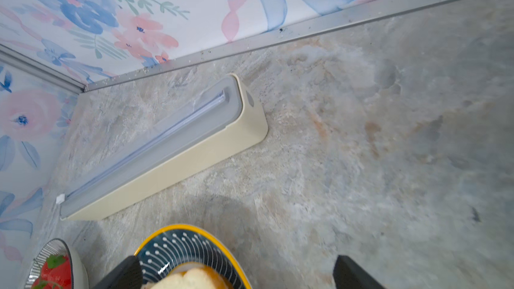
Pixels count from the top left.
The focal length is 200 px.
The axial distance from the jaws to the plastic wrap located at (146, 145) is 0.154 meters.
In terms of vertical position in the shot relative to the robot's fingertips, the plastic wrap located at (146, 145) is further up.
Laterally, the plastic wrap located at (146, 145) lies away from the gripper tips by 0.114 meters left.
